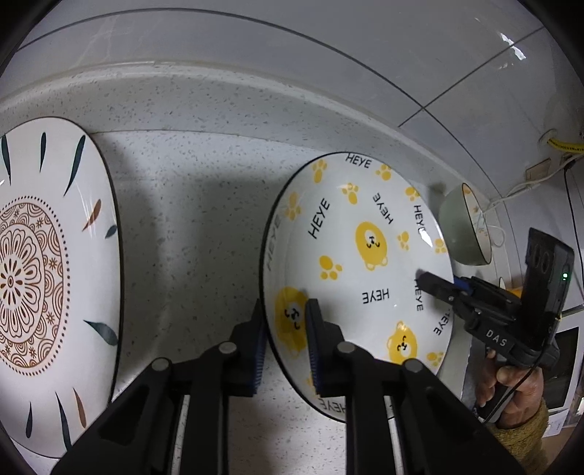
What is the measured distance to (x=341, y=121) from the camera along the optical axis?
15.4 cm

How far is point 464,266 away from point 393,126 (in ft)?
0.871

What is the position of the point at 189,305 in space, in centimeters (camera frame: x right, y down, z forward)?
(-5.4, 3.2, 10.9)

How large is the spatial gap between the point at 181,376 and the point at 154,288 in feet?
0.185

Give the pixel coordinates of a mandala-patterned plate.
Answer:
(47, 278)

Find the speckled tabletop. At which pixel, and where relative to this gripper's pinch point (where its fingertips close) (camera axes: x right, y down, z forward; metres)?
[190,219], offset (-0.058, -0.050, -0.009)

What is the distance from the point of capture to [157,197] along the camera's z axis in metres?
0.114

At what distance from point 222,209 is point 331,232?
0.074 metres

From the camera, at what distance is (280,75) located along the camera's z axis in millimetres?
115

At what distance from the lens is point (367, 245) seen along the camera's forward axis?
16.8 centimetres

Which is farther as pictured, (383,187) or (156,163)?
(383,187)

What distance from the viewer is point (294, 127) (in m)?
0.154

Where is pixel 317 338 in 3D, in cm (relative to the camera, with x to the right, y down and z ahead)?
(1.1, 3.7, 8.5)

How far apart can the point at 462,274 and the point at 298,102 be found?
0.336 meters

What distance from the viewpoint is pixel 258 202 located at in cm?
14.6

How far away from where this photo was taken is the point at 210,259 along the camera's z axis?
122mm

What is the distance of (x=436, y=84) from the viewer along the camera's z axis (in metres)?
0.117

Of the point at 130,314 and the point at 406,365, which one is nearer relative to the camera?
the point at 406,365

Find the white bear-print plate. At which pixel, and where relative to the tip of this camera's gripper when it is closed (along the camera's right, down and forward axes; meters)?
[365,256], offset (0.058, -0.027, 0.034)

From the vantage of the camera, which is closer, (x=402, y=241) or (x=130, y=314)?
(x=130, y=314)
